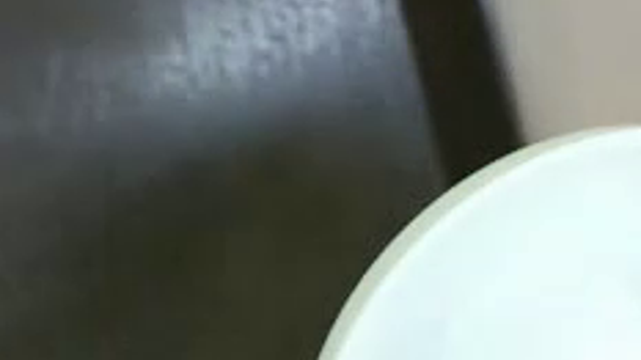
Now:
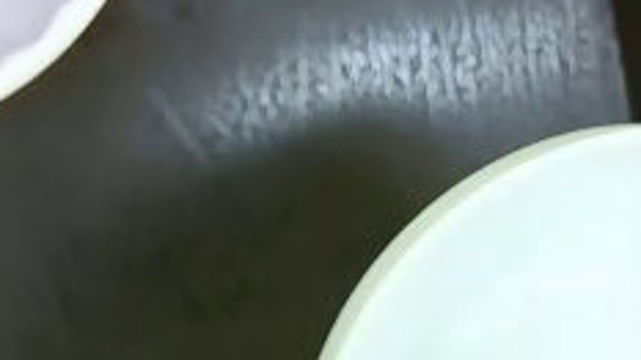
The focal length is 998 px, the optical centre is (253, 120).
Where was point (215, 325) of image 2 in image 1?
out of view
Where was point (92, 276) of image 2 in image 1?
out of view
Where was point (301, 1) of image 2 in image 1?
out of view
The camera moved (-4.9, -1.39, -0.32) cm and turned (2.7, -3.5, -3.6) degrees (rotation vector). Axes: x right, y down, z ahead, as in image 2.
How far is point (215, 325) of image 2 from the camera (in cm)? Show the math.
Same point in image 1: out of view, so can't triangulate
Depth by eye ≈ 27.4 cm
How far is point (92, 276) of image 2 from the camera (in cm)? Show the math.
Same point in image 1: out of view, so can't triangulate
Depth by eye ≈ 26.9 cm
